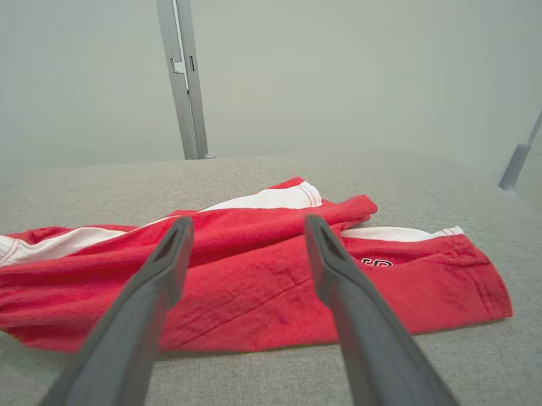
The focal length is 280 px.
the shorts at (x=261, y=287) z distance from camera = 19.9 centimetres
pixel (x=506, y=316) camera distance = 21.9 centimetres
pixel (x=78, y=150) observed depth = 74.0 centimetres
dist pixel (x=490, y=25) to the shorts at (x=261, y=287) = 89.7 centimetres
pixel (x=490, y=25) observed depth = 71.3 centimetres
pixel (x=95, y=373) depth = 5.0 centimetres
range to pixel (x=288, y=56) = 69.7 centimetres
